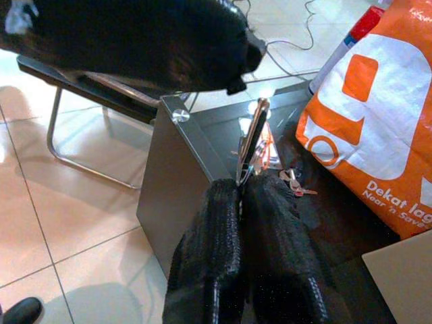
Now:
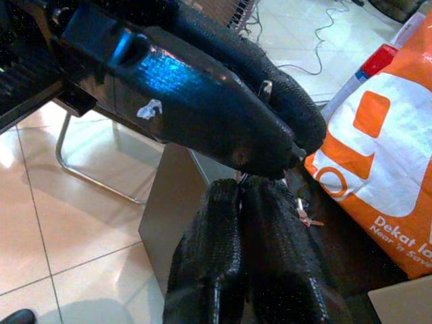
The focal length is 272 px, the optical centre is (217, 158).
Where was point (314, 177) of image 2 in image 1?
[306, 147]
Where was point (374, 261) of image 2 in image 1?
[367, 226]
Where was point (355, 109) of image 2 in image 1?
[343, 75]
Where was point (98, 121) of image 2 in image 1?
[87, 109]
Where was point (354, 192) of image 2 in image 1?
[345, 159]
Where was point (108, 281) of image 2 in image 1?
[110, 265]
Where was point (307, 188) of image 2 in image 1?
[299, 159]
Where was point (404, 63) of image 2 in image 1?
[391, 22]
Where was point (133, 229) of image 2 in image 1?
[132, 214]
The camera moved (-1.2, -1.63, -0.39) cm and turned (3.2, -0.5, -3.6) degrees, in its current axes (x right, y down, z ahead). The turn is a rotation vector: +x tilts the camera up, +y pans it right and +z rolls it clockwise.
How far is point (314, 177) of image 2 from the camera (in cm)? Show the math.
Match in image 1: (306, 147)
Lens distortion: small
Corrected for the turn = (306, 147) rotated by (-3.2, 0.5, 3.6) degrees = (309, 168)
Parallax in y = 168 − 177 = -9 px, too small to triangulate
Estimated depth ≈ 49.9 cm
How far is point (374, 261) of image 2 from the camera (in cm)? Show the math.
Match in image 1: (367, 226)
Lens distortion: small
Corrected for the turn = (367, 226) rotated by (-3.2, 0.5, 3.6) degrees = (368, 252)
Parallax in y = 252 − 261 = -9 px, too small to triangulate
Estimated depth ≈ 44.7 cm
